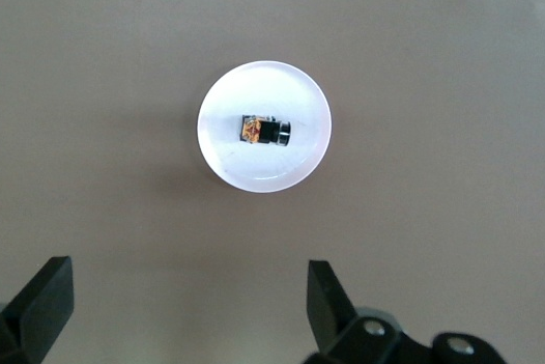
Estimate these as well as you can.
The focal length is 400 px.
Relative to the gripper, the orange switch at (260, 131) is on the right.
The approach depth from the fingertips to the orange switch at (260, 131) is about 380 millimetres.
